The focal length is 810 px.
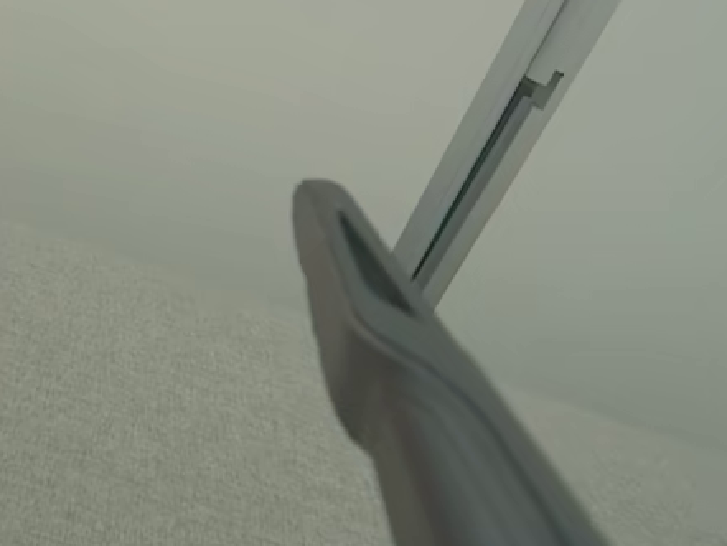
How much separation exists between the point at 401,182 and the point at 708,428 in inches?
16.35

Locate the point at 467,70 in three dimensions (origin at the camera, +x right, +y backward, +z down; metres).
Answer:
(0.087, -0.704, -0.171)

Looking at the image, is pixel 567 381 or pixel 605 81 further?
pixel 567 381

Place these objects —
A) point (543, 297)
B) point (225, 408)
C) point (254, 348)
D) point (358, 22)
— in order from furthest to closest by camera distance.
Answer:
point (543, 297)
point (358, 22)
point (254, 348)
point (225, 408)

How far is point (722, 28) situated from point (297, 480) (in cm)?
56.2

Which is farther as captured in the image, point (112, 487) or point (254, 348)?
point (254, 348)

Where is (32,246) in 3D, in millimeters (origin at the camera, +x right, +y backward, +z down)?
(-176, -411, -11)

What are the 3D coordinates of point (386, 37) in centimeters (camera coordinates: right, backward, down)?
(2.1, -67.9, -19.6)

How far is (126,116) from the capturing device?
0.68 metres

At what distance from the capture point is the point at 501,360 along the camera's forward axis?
0.86 m

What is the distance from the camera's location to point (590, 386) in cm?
88.7

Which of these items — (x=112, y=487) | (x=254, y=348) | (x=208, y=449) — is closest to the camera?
(x=112, y=487)

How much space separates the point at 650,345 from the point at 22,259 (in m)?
0.65

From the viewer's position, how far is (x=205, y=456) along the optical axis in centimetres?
33.3

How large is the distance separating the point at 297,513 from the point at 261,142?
0.44 meters

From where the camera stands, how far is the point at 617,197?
0.78m

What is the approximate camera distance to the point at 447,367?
0.268 ft

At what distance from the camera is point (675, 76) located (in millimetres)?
731

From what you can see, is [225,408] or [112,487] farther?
[225,408]

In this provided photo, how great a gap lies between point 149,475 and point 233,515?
0.03m

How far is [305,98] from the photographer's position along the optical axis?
696 millimetres

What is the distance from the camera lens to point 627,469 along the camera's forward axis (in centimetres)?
49.3

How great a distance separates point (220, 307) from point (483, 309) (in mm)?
423
